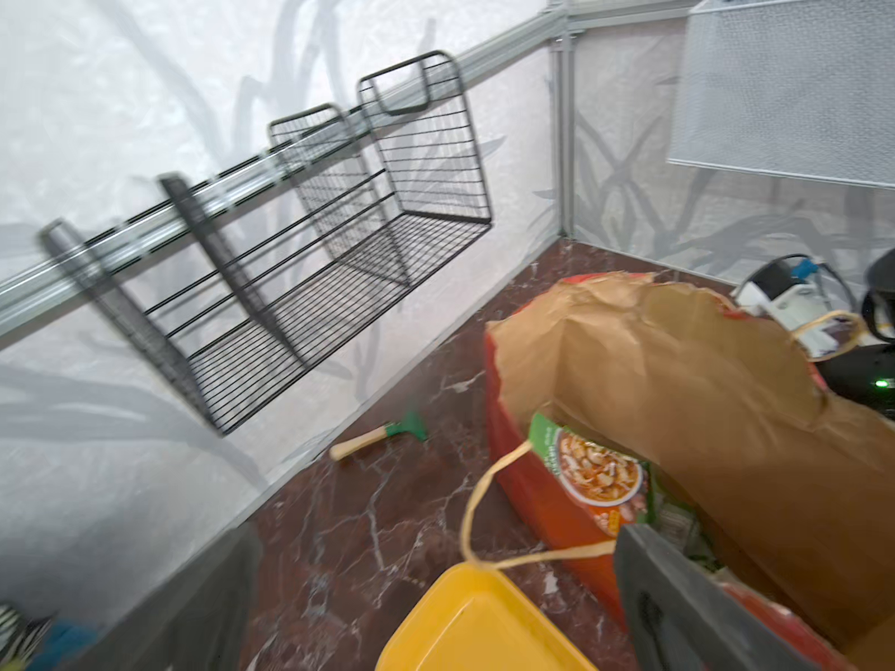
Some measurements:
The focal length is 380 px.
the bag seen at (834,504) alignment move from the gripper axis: Right: 0.292 m and down: 0.140 m
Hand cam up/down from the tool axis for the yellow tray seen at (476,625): Down
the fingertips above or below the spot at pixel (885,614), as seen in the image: Above
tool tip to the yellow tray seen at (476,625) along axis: 0.165 m
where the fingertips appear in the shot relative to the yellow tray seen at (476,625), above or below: Above
